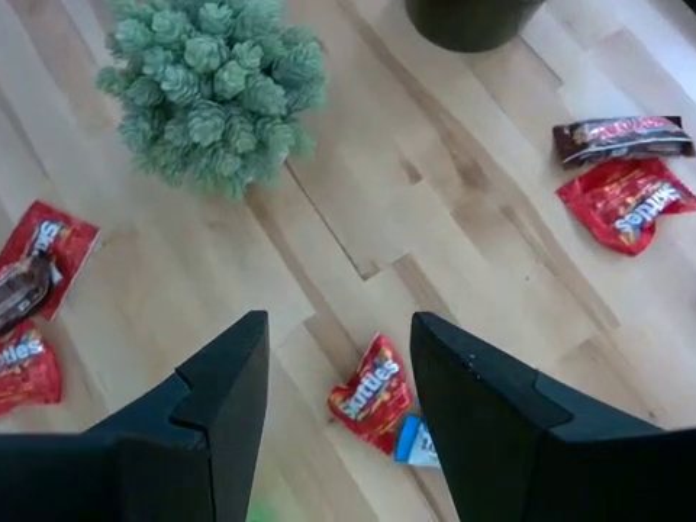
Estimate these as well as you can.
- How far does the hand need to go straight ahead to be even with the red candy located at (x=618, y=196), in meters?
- 0.257 meters
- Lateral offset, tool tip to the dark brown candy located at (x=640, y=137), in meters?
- Right: 0.238 meters
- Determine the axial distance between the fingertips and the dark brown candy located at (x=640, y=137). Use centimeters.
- 26.5 centimeters
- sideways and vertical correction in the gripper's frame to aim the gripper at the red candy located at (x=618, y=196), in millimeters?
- Right: 227 millimeters / down: 26 millimeters
